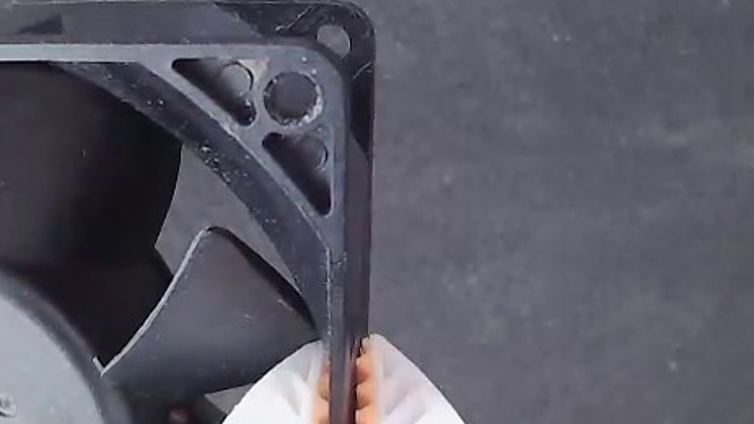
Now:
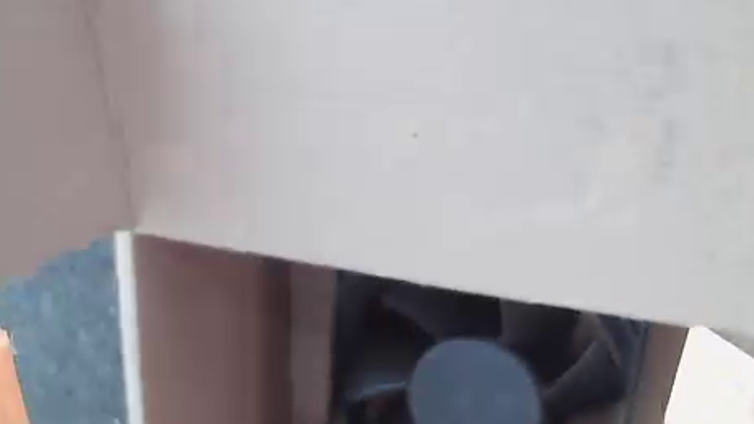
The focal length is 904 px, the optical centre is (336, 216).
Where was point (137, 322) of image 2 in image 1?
out of view
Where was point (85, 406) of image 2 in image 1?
out of view
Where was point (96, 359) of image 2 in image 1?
out of view
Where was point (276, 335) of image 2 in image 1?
out of view
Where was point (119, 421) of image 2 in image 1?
out of view
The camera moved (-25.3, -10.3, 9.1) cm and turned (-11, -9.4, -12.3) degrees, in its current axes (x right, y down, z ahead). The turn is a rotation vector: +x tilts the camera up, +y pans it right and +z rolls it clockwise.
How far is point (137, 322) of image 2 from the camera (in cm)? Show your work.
In image 1: out of view, so can't triangulate
Estimated depth ≈ 22.0 cm
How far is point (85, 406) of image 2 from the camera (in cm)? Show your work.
In image 1: out of view, so can't triangulate
Estimated depth ≈ 36.4 cm
